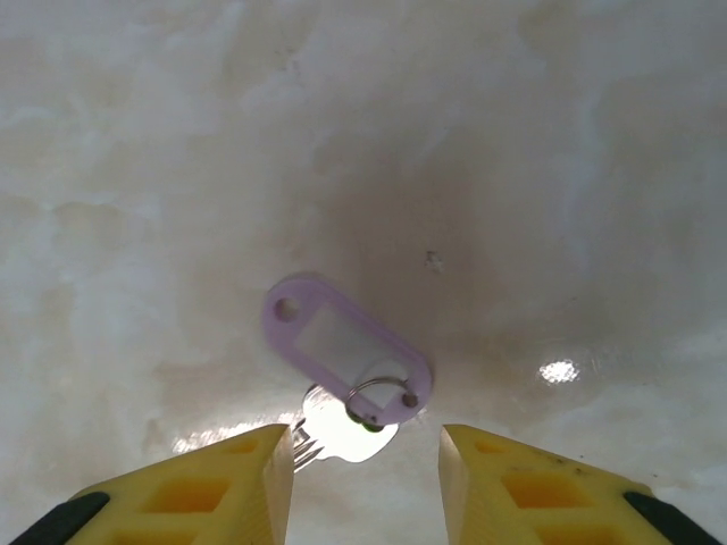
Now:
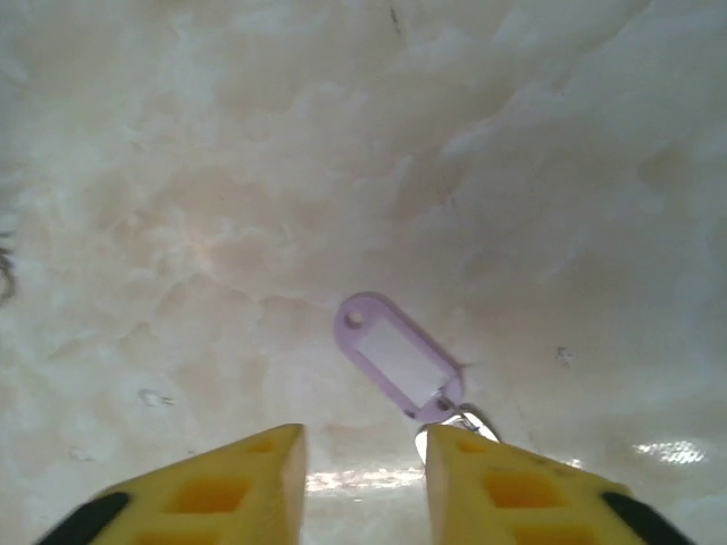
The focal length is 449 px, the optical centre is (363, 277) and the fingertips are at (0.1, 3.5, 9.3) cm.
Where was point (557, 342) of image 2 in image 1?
[426, 245]
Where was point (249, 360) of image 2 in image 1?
[47, 290]
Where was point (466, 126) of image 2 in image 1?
out of view
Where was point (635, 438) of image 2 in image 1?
[511, 353]
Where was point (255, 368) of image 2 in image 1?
[56, 299]
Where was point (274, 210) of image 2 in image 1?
[58, 80]
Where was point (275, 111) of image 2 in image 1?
out of view
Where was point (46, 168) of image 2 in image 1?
out of view
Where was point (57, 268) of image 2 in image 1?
out of view
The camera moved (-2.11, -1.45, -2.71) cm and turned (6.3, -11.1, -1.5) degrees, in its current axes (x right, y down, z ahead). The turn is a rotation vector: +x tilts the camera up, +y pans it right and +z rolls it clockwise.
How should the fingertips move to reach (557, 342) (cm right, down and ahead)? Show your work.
Same point in image 1: (426, 245)
Lens distortion: small
Corrected for the turn = (426, 245) rotated by (-6.3, 11.1, 1.5) degrees = (518, 297)
Disparity in y = 297 - 342 = -45 px
Pixels from centre = 297 - 277 = 20 px
Depth = (focal length × move down - pixels from centre × move ahead) / disparity = (449 × (-1.45) - 20 × (-2.71)) / (-45) = (-651.05 - (-54.2)) / (-45) = -596.85 / (-45) = 13.3 cm
Right of the camera = (x - centre x) × depth / focal length = (557 - 363) × 13.3 / 449 = 5.7 cm
Down from the camera = (y - centre y) × depth / focal length = (342 - 277) × 13.3 / 449 = 1.9 cm
From the fingertips = (right, down, depth) - fingertips = (5.7, 1.9, 13.3) - (0.1, 3.5, 9.3) = (5.6, -1.6, 4.0) cm
Would closing now pinch that exact spot? no
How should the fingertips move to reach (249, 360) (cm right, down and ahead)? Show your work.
Same point in image 1: (47, 290)
Lens distortion: small
Corrected for the turn = (47, 290) rotated by (-6.3, 11.1, 1.5) degrees = (160, 329)
Disparity in x = 160 - 249 = -89 px
Pixels from centre = 160 - 363 = -203 px
Depth = (focal length × move right - pixels from centre × move ahead) / disparity = (449 × (-2.11) - (-203) × (-2.71)) / (-89) = (-947.39 - 550.13) / (-89) = -1497.52 / (-89) = 16.8 cm
Right of the camera = (x - centre x) × depth / focal length = (249 - 363) × 16.8 / 449 = -4.3 cm
Down from the camera = (y - centre y) × depth / focal length = (360 - 277) × 16.8 / 449 = 3.1 cm
From the fingertips = (right, down, depth) - fingertips = (-4.3, 3.1, 16.8) - (0.1, 3.5, 9.3) = (-4.4, -0.4, 7.5) cm
Would closing now pinch that exact spot? no
